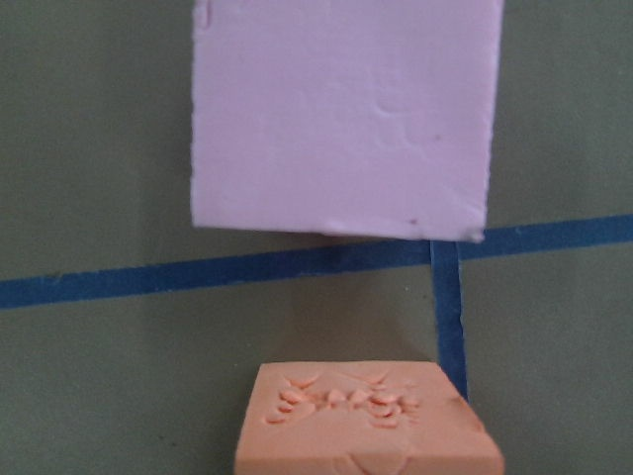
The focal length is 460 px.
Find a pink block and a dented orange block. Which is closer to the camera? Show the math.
Pink block: at (342, 114), depth ≈ 9.5 cm
Dented orange block: at (366, 426), depth ≈ 11.7 cm
Compare the depths: 9.5 < 11.7
Closer: pink block
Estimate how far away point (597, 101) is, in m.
0.154
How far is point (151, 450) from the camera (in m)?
0.164
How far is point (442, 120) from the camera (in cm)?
9.6
